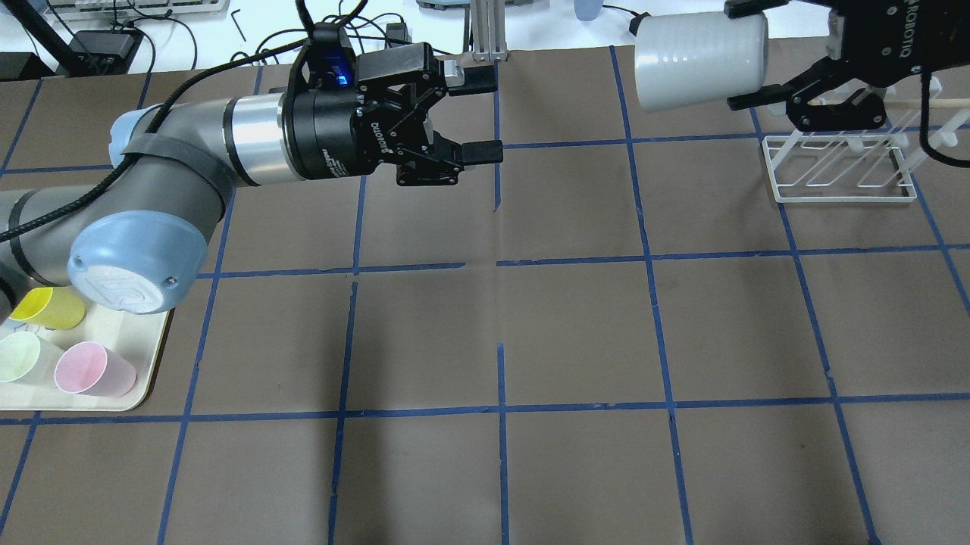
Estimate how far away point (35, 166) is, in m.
1.037
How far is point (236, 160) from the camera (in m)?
0.432
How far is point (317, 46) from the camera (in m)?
0.456
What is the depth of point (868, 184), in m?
0.902
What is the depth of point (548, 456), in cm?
75.4
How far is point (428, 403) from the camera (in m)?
0.794
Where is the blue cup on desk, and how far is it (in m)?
(586, 10), 1.189 m
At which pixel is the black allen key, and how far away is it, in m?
(233, 14), 1.290 m
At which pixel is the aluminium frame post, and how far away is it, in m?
(489, 20), 0.978 m
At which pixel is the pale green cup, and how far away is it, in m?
(33, 359), 0.792 m
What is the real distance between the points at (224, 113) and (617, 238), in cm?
63.7
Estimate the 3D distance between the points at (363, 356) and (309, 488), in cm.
20.0
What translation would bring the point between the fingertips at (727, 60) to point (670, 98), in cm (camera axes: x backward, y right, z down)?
-0.9, -3.9, 2.5
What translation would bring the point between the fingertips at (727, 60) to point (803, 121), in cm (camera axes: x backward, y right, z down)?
-0.2, 5.8, 4.5
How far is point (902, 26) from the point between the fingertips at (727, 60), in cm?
10.6
